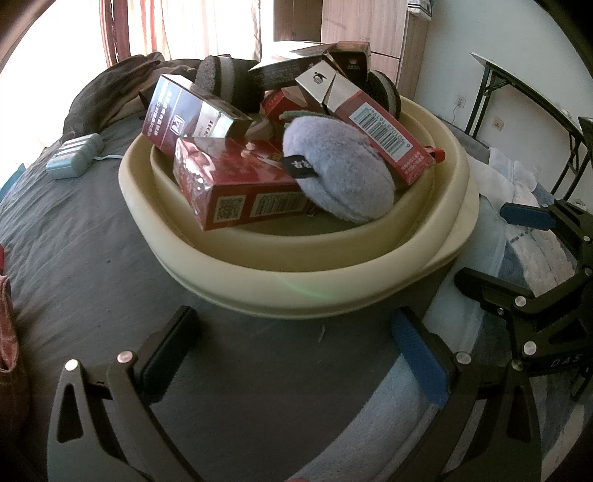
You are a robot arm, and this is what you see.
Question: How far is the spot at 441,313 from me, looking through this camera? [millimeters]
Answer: 104 millimeters.

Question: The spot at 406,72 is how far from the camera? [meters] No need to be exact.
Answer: 1.12 meters.

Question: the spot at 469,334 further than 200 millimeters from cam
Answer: No.

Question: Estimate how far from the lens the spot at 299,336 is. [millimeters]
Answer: 99 millimeters.

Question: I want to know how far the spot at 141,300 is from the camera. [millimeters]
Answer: 106 millimeters.

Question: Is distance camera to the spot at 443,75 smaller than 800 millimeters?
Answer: No.

